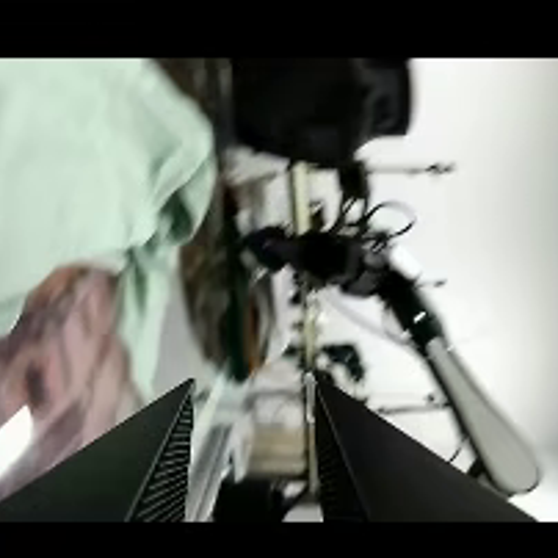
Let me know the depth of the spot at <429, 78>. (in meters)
Roughly 3.685 m from the viewpoint.
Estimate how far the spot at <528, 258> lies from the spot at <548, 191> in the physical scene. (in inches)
It's about 15.4 in.
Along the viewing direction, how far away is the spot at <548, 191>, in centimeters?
The depth is 387.7 cm.
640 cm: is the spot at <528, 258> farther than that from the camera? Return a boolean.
false
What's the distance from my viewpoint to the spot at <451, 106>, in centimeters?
About 372.4 cm from the camera.
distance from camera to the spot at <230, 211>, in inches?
It's 39.9 in away.
